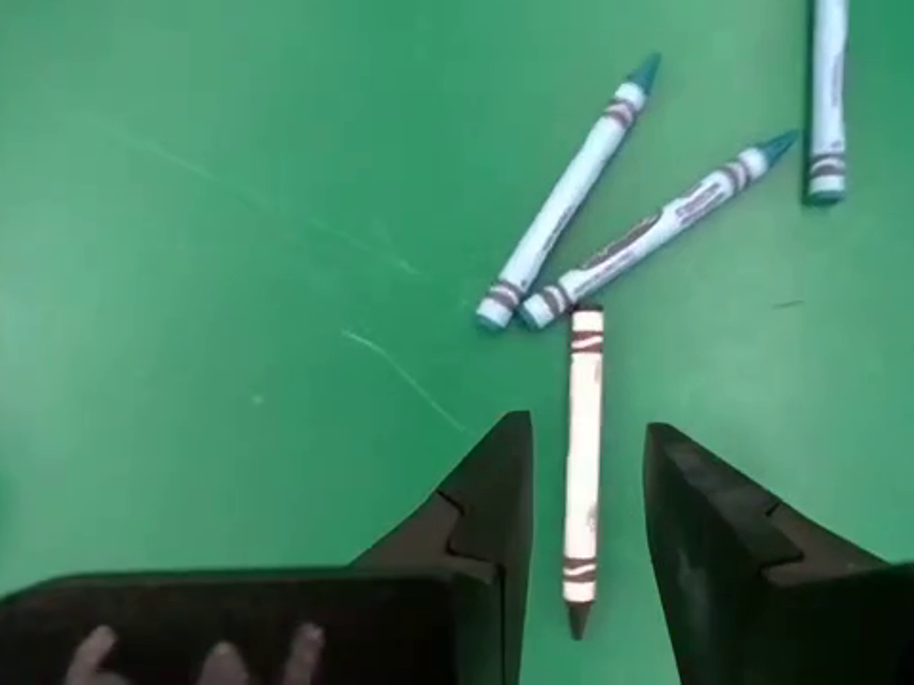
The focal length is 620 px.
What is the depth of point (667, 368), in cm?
17.4
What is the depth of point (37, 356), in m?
0.181
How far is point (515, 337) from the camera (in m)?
0.176
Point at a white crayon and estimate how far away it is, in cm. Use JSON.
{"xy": [581, 448], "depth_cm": 16.8}
